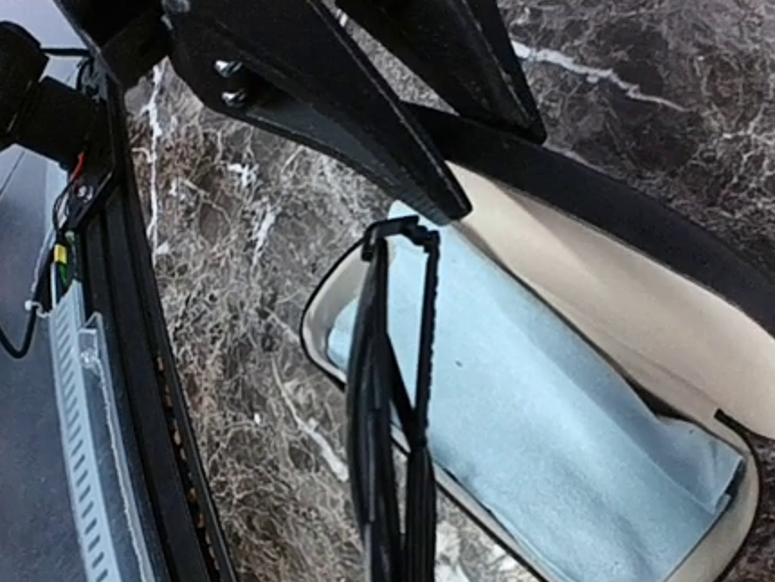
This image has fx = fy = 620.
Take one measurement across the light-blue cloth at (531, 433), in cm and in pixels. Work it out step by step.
True size ≈ 5.5 cm
Edge pixels: (479, 501), (596, 352)
Size in the image = √((596 − 479)² + (501 − 352)²) = 189 px
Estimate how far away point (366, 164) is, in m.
0.14
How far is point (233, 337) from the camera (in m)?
0.28
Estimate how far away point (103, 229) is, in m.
0.40
